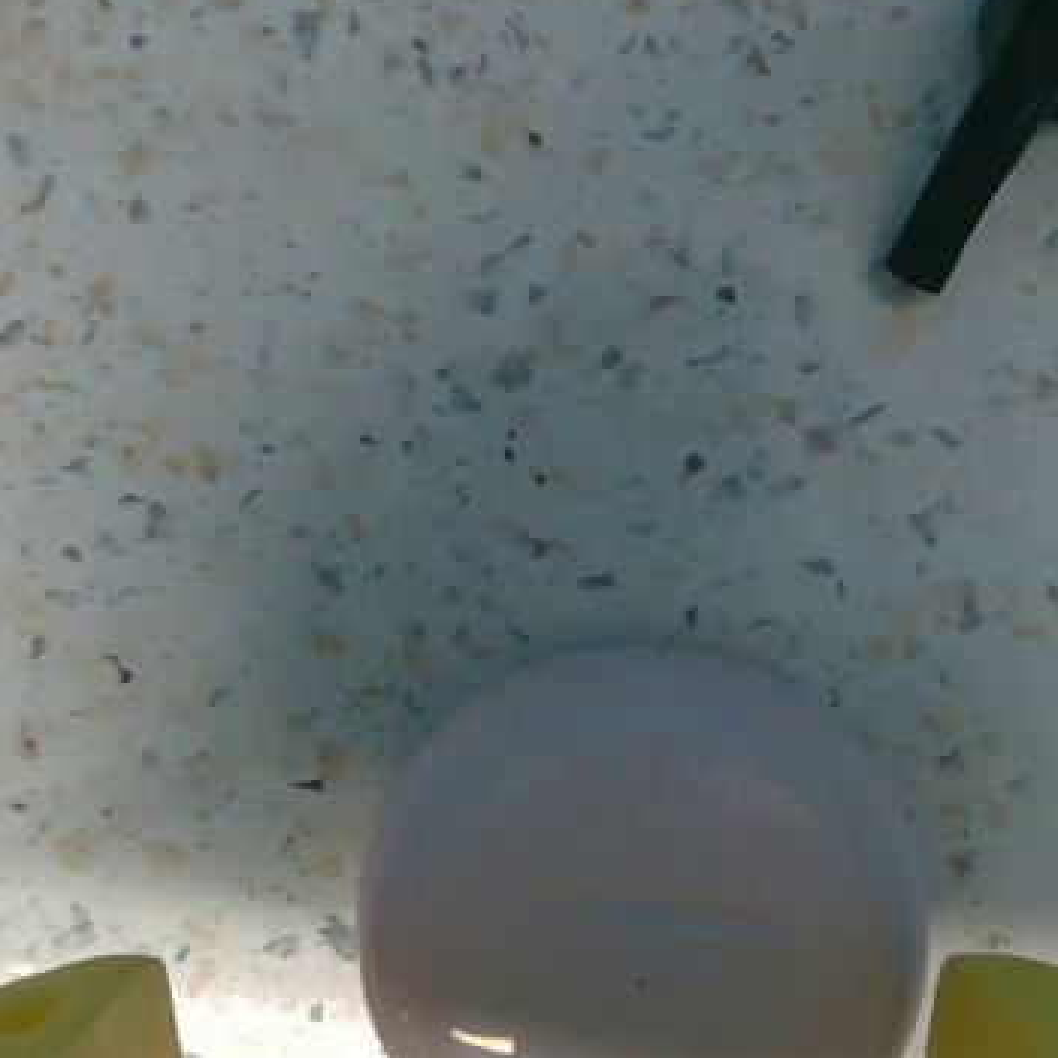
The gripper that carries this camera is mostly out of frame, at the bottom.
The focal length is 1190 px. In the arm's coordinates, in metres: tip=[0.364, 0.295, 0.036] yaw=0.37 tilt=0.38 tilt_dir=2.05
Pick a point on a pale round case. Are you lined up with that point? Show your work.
Pale round case: at (639, 962)
Where the gripper would land: (552, 994)
Gap right in the picture ≈ 0.007 m
Gap up in the picture ≈ 0.002 m
Picture right, in the arm's axes = (cos(yaw), sin(yaw)) = (cos(0.37), sin(0.37)) = (0.932, 0.362)
Picture up, in the arm's axes = (-sin(yaw), cos(yaw)) = (-0.362, 0.932)
Move = gap right * picture right + gap up * picture up = 0.007 * (0.932, 0.362) + 0.002 * (-0.362, 0.932) = (0.006, 0.004) m
New position = tip + move = (0.364, 0.295) + (0.006, 0.004) = (0.370, 0.299) m
Distance to move = sqrt(0.006^2 + 0.004^2) = 0.007 m
Lined up (within 0.02 m)? 0.007 < 0.02, so yes
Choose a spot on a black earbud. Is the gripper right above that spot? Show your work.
Black earbud: at (1044, 68)
Where the gripper would land: (552, 994)
Gap right in the picture ≈ 0.041 m
Gap up in the picture ≈ 0.074 m
Picture right, in the arm's axes = (cos(yaw), sin(yaw)) = (cos(0.37), sin(0.37)) = (0.932, 0.362)
Picture up, in the arm's axes = (-sin(yaw), cos(yaw)) = (-0.362, 0.932)
Move = gap right * picture right + gap up * picture up = 0.041 * (0.932, 0.362) + 0.074 * (-0.362, 0.932) = (0.011, 0.084) m
New position = tip + move = (0.364, 0.295) + (0.011, 0.084) = (0.375, 0.379) m
Distance to move = sqrt(0.011^2 + 0.084^2) = 0.085 m
Lined up (within 0.02 m)? 0.085 >= 0.02, so no
